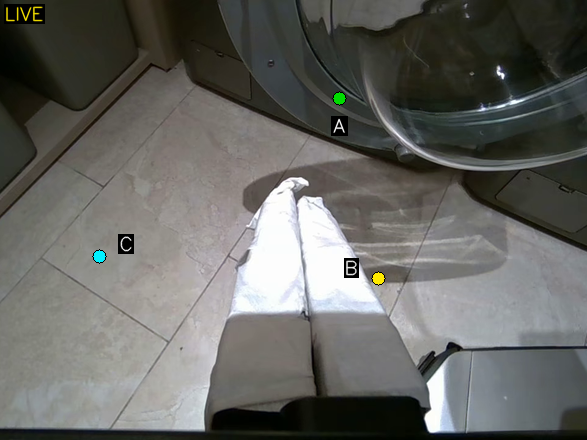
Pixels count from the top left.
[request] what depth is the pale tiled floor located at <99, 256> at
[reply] 78.2 cm
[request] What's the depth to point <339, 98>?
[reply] 46.4 cm
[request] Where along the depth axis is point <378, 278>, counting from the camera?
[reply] 80.3 cm
